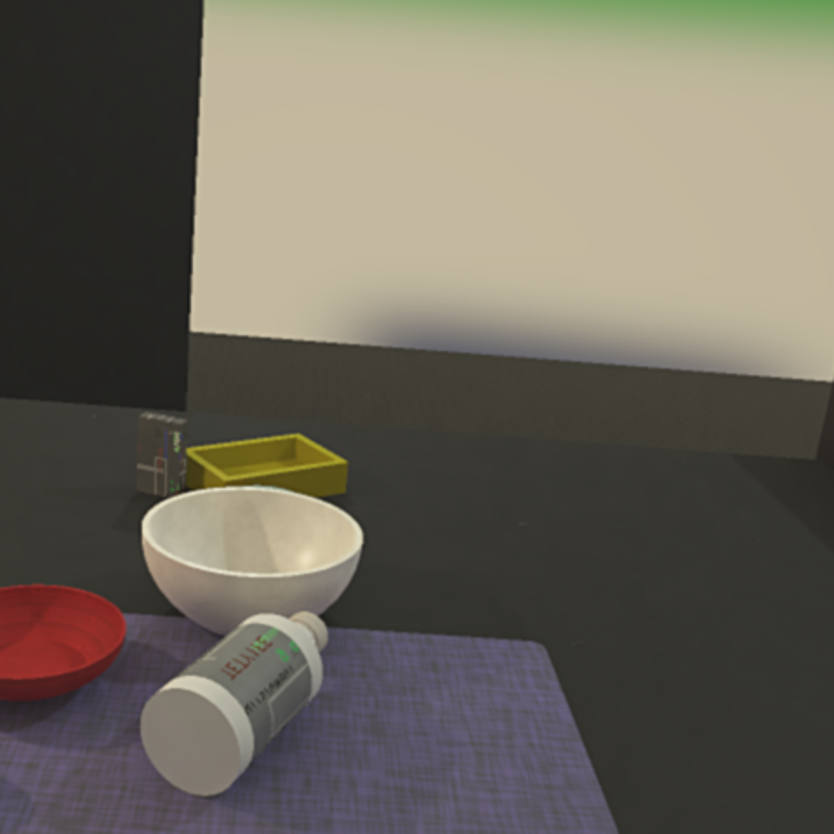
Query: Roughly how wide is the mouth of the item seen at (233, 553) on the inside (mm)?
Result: Around 154 millimetres
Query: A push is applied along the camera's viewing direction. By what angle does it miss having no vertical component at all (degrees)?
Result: Around 17°
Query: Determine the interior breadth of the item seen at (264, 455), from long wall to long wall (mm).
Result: Around 75 millimetres
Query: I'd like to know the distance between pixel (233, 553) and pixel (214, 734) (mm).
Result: Around 286 millimetres
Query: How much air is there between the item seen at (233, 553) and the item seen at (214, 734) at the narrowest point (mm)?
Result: Around 11 millimetres
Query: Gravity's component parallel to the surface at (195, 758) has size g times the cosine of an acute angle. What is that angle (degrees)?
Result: Around 0°
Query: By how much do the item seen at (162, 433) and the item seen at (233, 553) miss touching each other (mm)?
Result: Around 144 millimetres
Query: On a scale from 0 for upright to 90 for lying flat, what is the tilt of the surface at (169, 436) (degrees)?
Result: Around 0°
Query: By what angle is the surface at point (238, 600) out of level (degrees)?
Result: Around 76°
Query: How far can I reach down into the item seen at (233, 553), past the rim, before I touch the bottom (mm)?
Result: Around 62 millimetres
